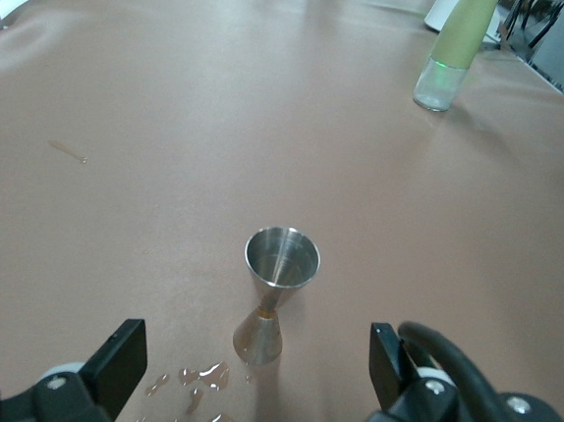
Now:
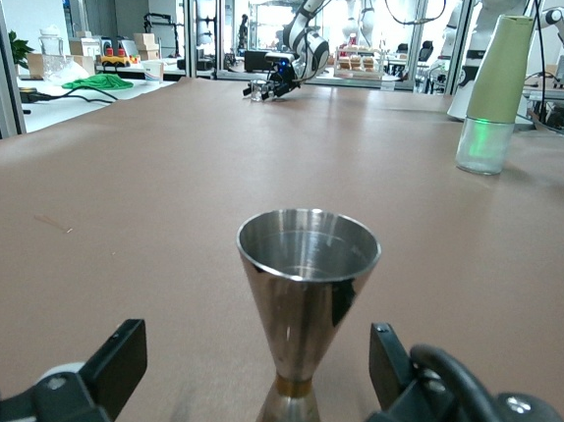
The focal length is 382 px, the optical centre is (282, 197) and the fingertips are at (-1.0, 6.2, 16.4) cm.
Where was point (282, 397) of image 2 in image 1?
[259, 317]
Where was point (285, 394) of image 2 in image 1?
[261, 316]
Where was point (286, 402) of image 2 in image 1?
[261, 320]
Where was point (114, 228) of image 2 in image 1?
[122, 159]
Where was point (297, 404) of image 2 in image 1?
[269, 322]
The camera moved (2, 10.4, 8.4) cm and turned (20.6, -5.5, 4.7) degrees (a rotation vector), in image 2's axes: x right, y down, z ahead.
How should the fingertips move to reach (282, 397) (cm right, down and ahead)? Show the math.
Match in image 1: (259, 317)
Lens distortion: small
Corrected for the turn = (259, 317) rotated by (-20.6, 5.5, -4.7) degrees = (314, 496)
Parallax in y = 496 - 397 = 99 px
Pixels from centre = 496 - 197 = 299 px
Depth = (focal length · move down - pixels from centre · move ahead) / parallax = (382 · 10.4 - 299 · 8.4) / 99 = (3972.8 - 2511.6) / 99 = 1461.2 / 99 = 14.8 cm
Right of the camera = (x - centre x) · depth / focal length = (282 - 282) · 14.8 / 382 = 0.0 cm
Down from the camera = (y - centre y) · depth / focal length = (397 - 197) · 14.8 / 382 = 7.7 cm
From the fingertips = (right, down, depth) - fingertips = (0.0, 7.7, 14.8) - (-1.0, 6.2, 16.4) = (1.0, 1.5, -1.6) cm
Between the fingers? maybe
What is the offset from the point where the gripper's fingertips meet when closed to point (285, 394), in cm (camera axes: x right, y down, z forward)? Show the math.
Match in image 1: (261, 316)
Lens distortion: small
Corrected for the turn = (261, 316) rotated by (-20.6, 5.5, -4.7) degrees = (316, 495)
Parallax in y = 495 - 394 = 101 px
Pixels from centre = 495 - 197 = 298 px
Depth = (focal length · move down - pixels from centre · move ahead) / parallax = (382 · 10.4 - 298 · 8.4) / 101 = (3972.8 - 2503.2) / 101 = 1469.6 / 101 = 14.6 cm
Right of the camera = (x - centre x) · depth / focal length = (285 - 282) · 14.6 / 382 = 0.1 cm
Down from the camera = (y - centre y) · depth / focal length = (394 - 197) · 14.6 / 382 = 7.5 cm
From the fingertips = (right, down, depth) - fingertips = (0.1, 7.5, 14.6) - (-1.0, 6.2, 16.4) = (1.1, 1.3, -1.8) cm
Between the fingers? maybe
